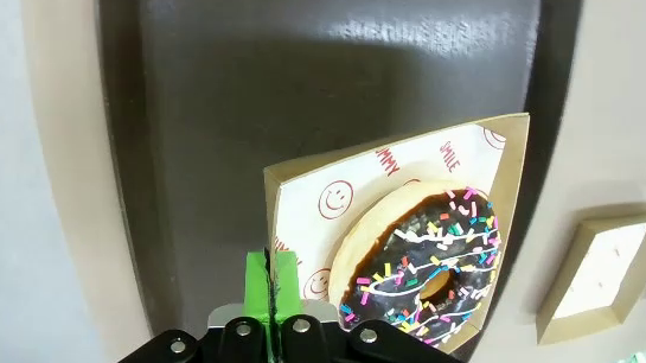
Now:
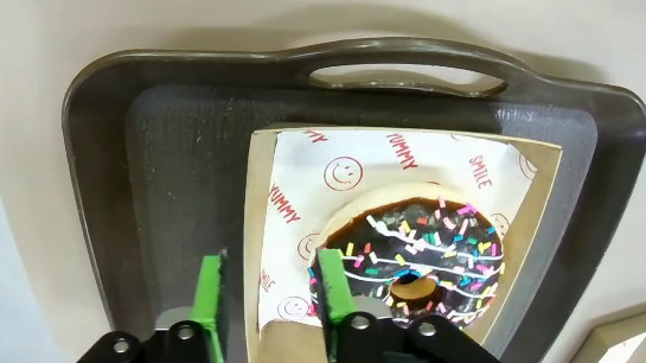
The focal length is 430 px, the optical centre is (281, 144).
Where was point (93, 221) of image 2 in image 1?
[101, 62]
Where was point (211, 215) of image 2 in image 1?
[203, 55]
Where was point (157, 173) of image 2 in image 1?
[159, 17]
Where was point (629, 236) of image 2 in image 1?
[599, 115]
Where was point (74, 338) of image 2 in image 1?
[72, 213]
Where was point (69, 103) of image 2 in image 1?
out of view
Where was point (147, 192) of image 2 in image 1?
[150, 36]
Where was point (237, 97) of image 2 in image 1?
out of view
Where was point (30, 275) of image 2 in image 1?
[37, 141]
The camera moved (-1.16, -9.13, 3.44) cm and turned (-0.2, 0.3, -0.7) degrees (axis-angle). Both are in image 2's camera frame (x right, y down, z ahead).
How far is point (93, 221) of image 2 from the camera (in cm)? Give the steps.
Same point in image 1: (101, 62)
Lens distortion: too large to triangulate
Estimated depth ≈ 20.6 cm
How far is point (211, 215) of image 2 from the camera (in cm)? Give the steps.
Same point in image 1: (203, 55)
Lens distortion: small
Corrected for the turn = (203, 55) rotated by (0.2, -0.3, 0.7) degrees = (202, 52)
Shift in y = 52 − 215 = -163 px
Pixels from centre = 52 − 144 = -92 px
Depth = (focal length × move down − pixels from centre × move ahead) / shift = (430 × (-9.13) − (-92) × 3.44) / (-163) = (-3925.9 − (-316.48)) / (-163) = -3609.42 / (-163) = 22.1 cm
